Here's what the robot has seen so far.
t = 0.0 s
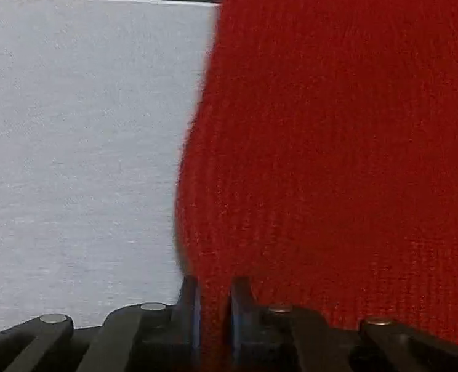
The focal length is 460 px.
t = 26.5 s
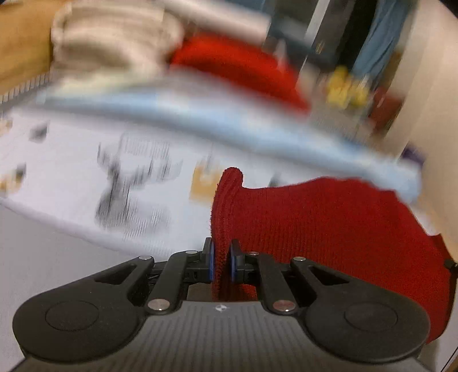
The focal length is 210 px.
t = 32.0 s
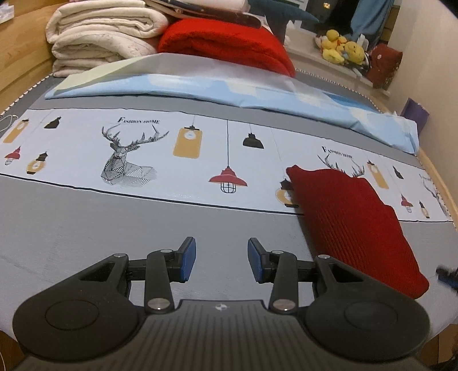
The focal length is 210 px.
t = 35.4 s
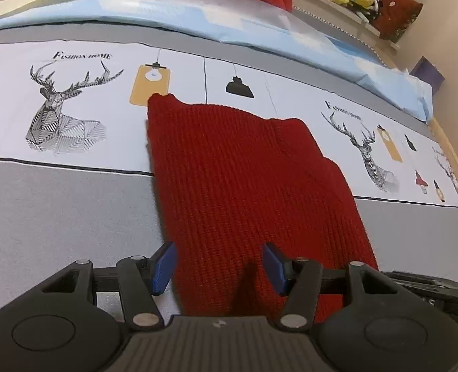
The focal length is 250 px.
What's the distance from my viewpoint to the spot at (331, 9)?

1098 millimeters.

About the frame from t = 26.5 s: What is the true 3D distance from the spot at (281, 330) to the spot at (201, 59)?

791 millimeters.

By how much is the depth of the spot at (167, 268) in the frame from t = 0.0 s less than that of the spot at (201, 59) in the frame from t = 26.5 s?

439 millimeters.

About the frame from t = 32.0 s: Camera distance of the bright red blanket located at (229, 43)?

681 millimeters.

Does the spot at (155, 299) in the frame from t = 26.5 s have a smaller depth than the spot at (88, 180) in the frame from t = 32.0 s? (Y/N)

Y.

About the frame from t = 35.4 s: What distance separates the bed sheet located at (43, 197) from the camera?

247 millimeters.

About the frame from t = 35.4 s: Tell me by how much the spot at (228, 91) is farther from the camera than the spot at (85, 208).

204 millimeters.

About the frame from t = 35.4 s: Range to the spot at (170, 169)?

275 millimeters.

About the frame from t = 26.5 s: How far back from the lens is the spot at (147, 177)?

407 millimeters.

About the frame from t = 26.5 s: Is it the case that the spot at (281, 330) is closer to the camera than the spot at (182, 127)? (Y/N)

Y.

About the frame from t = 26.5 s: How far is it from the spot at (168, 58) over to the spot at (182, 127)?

359 millimeters.

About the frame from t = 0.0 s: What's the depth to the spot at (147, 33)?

254 millimeters.

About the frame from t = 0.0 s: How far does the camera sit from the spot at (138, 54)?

248 millimeters.

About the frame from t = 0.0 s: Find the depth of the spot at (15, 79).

231 millimeters.

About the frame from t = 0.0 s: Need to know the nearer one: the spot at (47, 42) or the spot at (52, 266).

The spot at (52, 266).

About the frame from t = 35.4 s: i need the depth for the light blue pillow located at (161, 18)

529 millimeters.

